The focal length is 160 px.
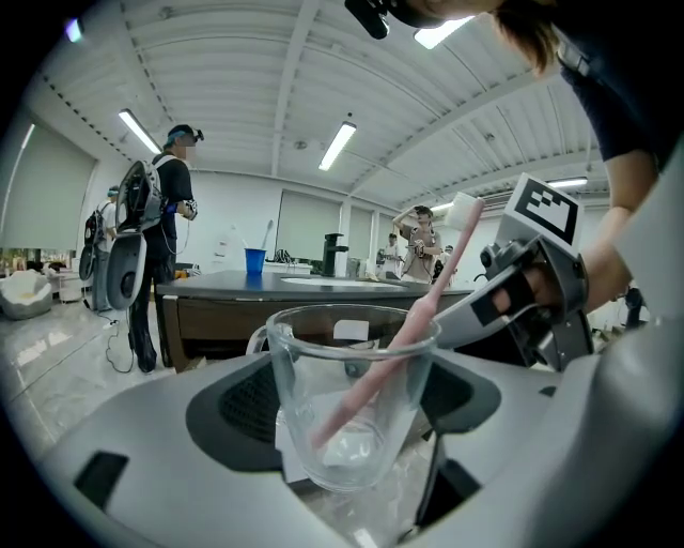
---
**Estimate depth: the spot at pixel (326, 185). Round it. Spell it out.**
Three hundred sixty-four centimetres

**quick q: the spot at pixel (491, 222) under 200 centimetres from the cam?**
Nope

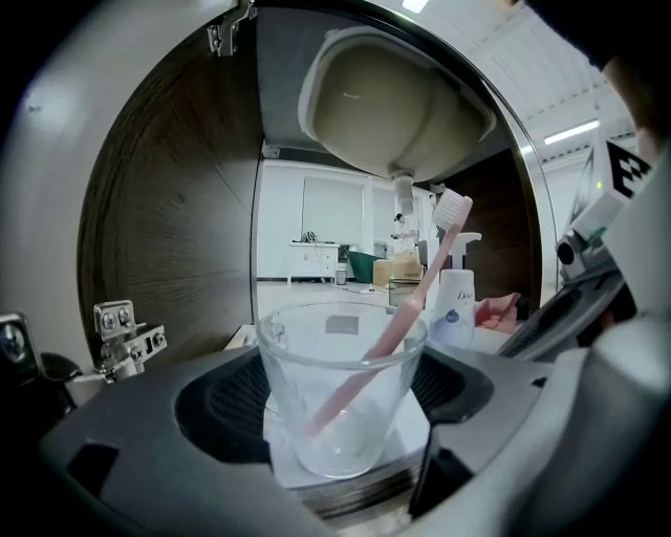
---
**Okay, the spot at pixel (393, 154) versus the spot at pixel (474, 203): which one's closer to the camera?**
The spot at pixel (393, 154)

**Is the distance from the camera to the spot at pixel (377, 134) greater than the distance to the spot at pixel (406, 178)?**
Nope

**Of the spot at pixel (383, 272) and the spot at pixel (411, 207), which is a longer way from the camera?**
The spot at pixel (383, 272)

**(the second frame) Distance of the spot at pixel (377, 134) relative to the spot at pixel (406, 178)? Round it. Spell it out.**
Twelve centimetres

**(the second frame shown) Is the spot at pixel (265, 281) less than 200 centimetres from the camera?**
Nope

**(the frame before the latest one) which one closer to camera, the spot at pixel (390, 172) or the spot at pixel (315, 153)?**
The spot at pixel (315, 153)

